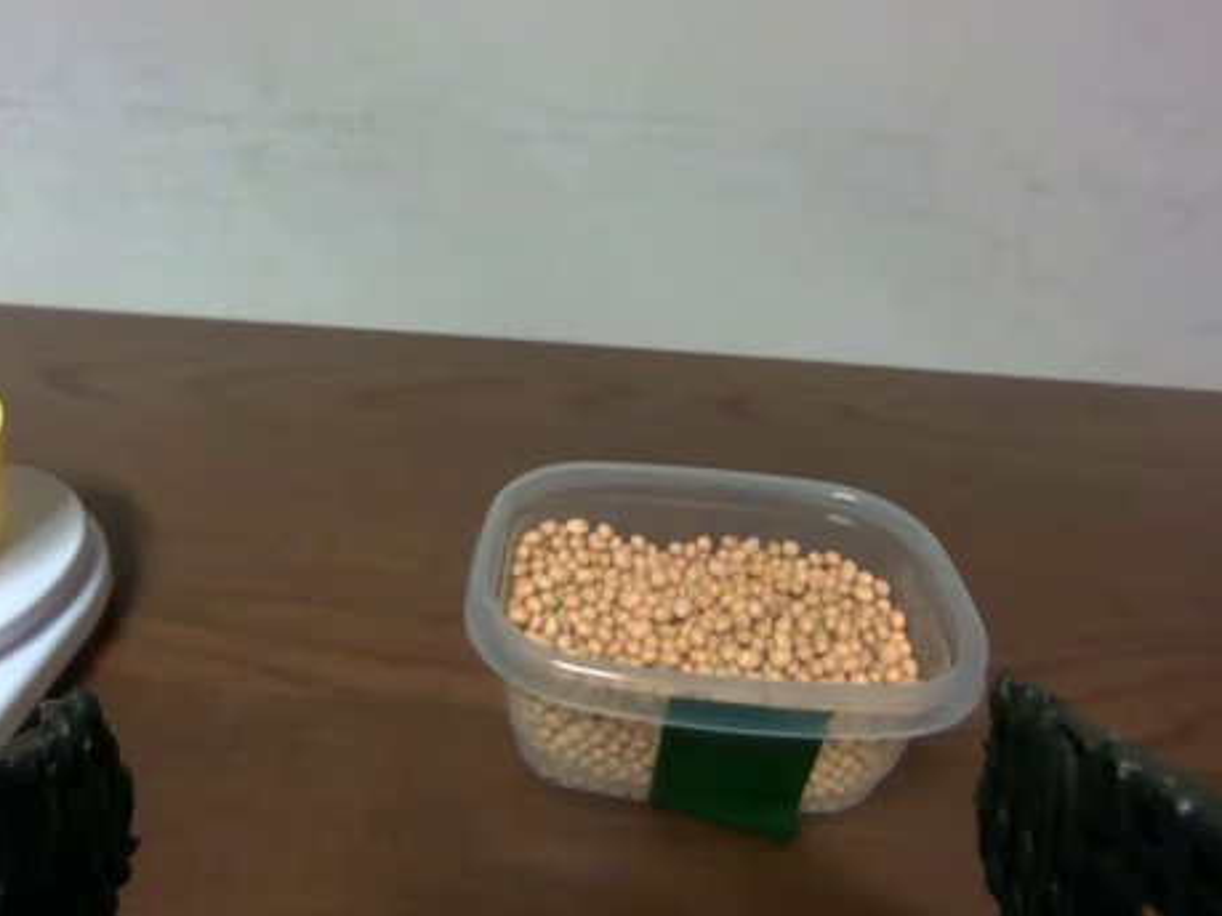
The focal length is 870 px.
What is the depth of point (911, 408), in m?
0.551
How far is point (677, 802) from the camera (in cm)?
28.5
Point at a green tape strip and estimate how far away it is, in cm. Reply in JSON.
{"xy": [725, 773], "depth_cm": 26.7}
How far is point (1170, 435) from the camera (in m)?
0.527
